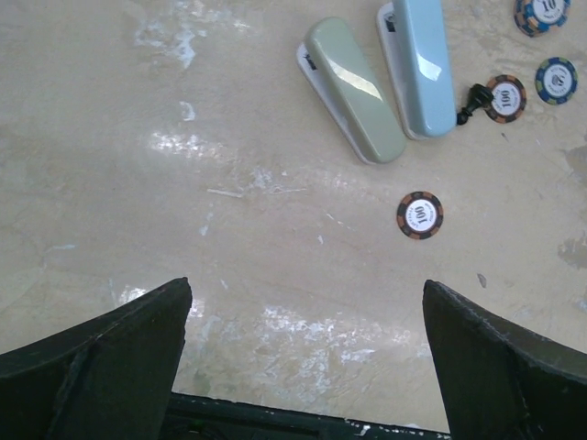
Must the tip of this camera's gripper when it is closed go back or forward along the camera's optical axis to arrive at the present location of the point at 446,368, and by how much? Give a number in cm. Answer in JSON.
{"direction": "back", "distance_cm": 3.2}

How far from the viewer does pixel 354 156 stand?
1.017 feet

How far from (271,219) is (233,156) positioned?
5.6 centimetres

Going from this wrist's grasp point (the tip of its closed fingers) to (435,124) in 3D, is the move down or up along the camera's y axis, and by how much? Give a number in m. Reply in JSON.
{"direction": "up", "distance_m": 0.094}

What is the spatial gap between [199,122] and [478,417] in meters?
0.264

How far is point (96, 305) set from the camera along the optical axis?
0.992 ft

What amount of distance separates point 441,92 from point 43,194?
0.290 metres

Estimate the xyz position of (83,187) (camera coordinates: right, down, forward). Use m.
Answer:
(-0.150, -0.023, 0.295)

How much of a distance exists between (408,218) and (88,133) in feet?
0.812

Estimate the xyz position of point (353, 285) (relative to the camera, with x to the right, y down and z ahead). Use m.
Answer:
(0.049, 0.054, 0.318)

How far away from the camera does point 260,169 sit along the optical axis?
0.998ft

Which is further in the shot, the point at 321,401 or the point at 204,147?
the point at 321,401

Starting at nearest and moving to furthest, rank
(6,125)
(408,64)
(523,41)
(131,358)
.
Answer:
(131,358), (408,64), (6,125), (523,41)

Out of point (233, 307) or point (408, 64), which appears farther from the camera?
point (233, 307)

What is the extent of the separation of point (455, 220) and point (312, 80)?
163 mm

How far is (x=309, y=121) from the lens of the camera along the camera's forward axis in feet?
0.999

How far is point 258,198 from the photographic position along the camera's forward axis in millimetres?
306

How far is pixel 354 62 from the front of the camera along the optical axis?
0.253 meters

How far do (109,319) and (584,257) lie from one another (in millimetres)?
389

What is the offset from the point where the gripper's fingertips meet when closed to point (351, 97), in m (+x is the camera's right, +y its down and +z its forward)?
(0.034, -0.107, 0.111)

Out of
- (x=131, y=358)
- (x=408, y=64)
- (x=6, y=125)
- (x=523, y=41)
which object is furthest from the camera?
(x=523, y=41)

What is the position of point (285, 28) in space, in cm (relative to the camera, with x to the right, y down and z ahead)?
(-0.5, -14.3, 29.7)

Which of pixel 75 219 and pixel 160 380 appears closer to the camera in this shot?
pixel 160 380

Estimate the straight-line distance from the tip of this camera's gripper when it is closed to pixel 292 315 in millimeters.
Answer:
175

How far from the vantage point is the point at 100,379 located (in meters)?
0.091

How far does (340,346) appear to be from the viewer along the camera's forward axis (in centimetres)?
32.2

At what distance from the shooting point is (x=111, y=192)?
297mm
